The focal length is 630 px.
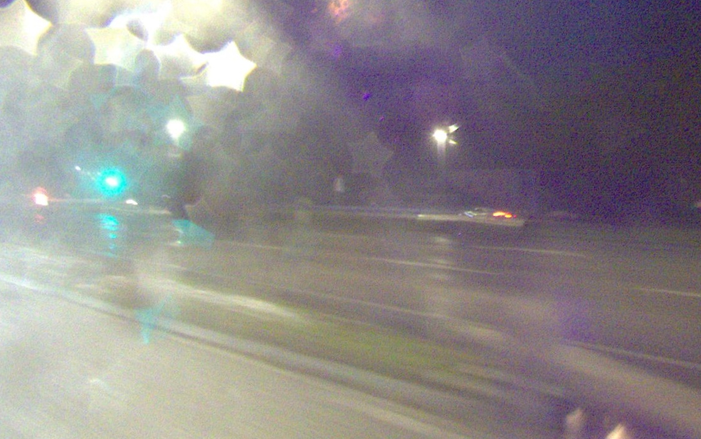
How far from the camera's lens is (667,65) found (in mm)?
19156

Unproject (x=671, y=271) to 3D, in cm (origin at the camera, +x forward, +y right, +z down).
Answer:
(1042, 553, 89)

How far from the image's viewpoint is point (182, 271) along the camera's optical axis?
1214cm

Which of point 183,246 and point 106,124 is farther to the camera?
point 183,246

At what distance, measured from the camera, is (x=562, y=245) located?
52.0 ft

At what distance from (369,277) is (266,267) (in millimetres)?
2677

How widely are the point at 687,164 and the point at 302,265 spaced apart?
11738mm

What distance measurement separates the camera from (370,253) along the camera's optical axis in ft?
48.1

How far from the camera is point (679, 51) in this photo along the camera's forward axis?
1869cm

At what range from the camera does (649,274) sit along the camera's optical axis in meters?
9.99

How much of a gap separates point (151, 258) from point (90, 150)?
462 cm

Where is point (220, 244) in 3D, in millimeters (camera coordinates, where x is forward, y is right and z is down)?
(18358, -3576, 648)

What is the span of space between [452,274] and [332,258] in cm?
365

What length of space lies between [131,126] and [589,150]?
15474 mm

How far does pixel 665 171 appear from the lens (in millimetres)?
19748

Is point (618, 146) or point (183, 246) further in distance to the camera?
point (618, 146)

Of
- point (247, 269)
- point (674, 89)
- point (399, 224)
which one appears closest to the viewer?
point (247, 269)

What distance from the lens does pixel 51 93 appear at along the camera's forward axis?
3.52 metres

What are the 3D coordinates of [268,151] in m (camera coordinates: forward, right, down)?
(56.03, -7.03, -5.75)

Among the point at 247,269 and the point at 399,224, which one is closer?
the point at 247,269

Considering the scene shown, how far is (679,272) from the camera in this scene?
10.3 metres

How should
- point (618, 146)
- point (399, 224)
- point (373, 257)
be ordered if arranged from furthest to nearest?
point (399, 224)
point (618, 146)
point (373, 257)

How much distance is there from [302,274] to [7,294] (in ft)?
14.4
